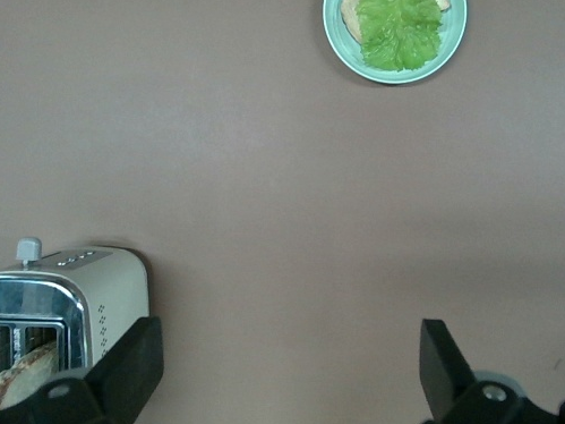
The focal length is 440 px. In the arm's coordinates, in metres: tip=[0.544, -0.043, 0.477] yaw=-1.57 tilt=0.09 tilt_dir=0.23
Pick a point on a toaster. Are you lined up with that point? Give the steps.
Toaster: at (77, 298)
Where the gripper would land: (319, 223)
Error right in the picture ≈ -0.261 m
Error up in the picture ≈ -0.063 m
Picture right, in the arm's axes = (cos(yaw), sin(yaw)) = (cos(-1.57), sin(-1.57)) = (0.001, -1.000)
Picture up, in the arm's axes = (-sin(yaw), cos(yaw)) = (1.000, 0.001)
Move = error right × picture right + error up × picture up = -0.261 × (0.001, -1.000) + (-0.063) × (1.000, 0.001) = (-0.063, 0.261) m
New position = tip + move = (0.544, -0.043) + (-0.063, 0.261) = (0.481, 0.218) m
Distance to move = √((-0.063)² + 0.261²) = 0.268 m
Lined up (within 0.02 m)? 0.268 ≥ 0.02, so no
